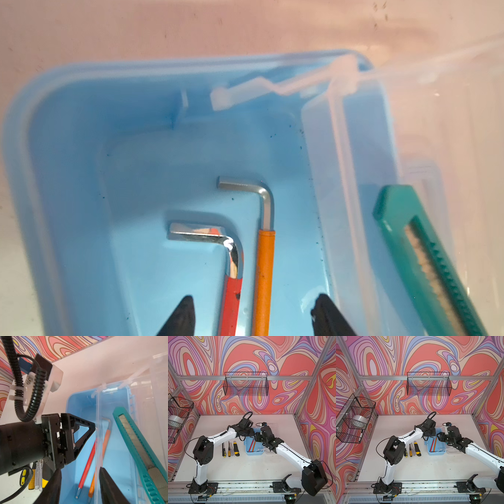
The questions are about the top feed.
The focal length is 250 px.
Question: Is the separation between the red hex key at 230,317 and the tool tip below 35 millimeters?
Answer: No.

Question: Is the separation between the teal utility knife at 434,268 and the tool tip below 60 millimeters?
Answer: No.

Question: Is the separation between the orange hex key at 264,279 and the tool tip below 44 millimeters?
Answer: No.

